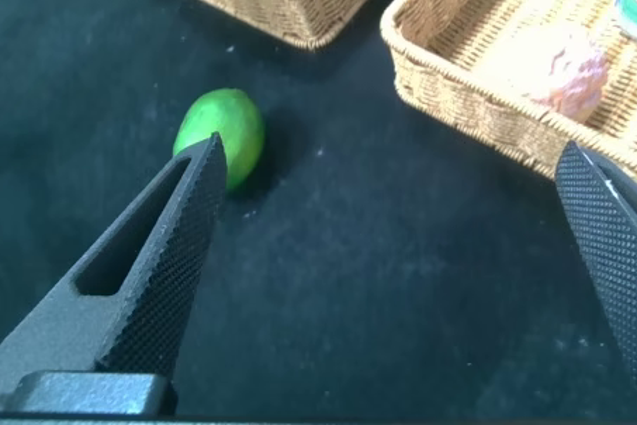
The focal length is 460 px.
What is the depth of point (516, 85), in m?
0.28
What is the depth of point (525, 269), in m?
0.28
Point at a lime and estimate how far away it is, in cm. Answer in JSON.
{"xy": [224, 113], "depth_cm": 32.9}
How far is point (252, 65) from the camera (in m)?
0.42
